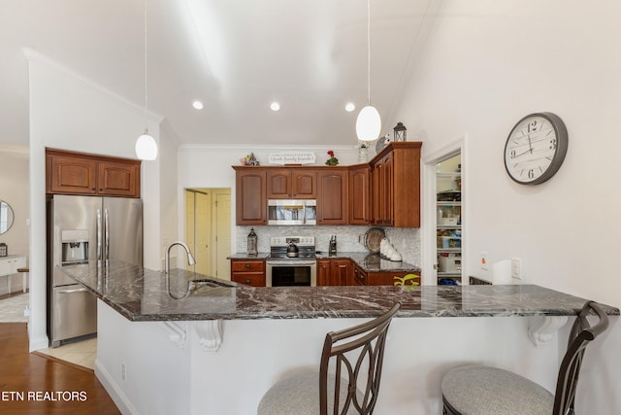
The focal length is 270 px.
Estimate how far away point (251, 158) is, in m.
4.578
